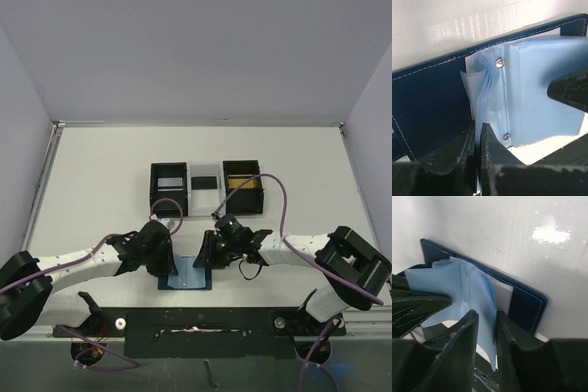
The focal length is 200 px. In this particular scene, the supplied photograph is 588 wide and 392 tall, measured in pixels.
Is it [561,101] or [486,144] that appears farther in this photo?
[561,101]

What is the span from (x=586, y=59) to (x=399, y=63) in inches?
4.77

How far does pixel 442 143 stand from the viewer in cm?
15.0

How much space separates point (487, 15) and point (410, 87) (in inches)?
2.50

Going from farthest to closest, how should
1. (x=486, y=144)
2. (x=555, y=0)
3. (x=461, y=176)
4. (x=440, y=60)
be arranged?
(x=555, y=0) → (x=440, y=60) → (x=486, y=144) → (x=461, y=176)

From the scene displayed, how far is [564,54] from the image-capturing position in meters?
0.139

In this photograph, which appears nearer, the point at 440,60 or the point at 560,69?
the point at 440,60

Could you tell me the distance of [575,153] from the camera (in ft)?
0.870

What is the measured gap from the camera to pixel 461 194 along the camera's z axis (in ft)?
0.200

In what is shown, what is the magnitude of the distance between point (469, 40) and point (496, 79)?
32 millimetres

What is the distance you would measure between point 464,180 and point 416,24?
0.278 feet

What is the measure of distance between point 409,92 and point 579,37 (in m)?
0.118

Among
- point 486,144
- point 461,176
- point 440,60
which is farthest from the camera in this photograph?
point 440,60

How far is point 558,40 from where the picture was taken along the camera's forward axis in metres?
0.137

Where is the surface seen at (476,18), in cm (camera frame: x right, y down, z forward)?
(-0.8, -4.7, 12.2)

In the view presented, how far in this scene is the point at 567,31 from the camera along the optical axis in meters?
0.155

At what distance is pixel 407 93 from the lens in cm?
12.1

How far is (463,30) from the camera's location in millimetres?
122

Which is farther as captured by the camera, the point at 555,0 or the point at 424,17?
the point at 555,0

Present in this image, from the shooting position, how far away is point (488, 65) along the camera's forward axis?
0.432 feet

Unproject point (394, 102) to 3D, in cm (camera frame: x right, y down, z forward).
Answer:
(-5.7, 0.3, 12.0)

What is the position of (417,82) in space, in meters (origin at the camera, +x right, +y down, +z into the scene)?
(-0.043, -0.010, 0.121)

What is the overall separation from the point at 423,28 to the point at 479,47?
0.036 metres
